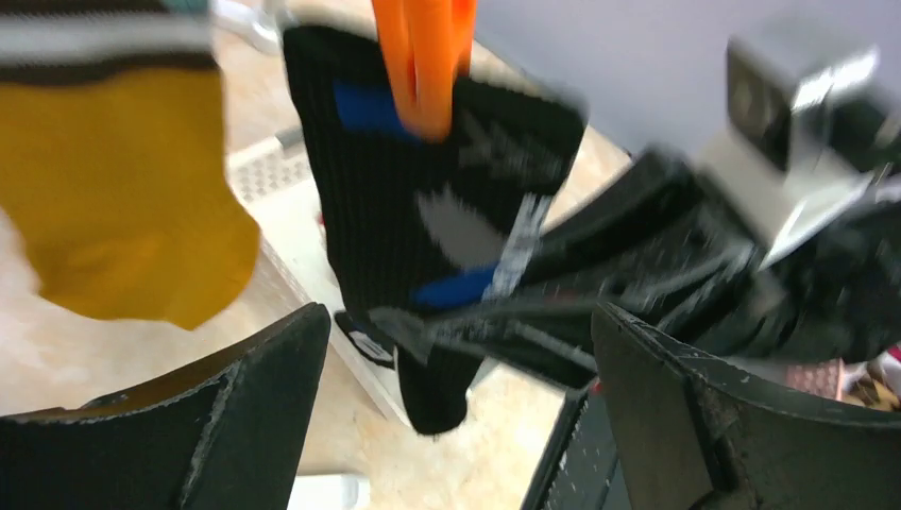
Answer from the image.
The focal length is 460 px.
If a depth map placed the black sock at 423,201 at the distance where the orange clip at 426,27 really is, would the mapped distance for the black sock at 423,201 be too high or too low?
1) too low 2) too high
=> 1
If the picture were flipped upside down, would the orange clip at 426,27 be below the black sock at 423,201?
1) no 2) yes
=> 2
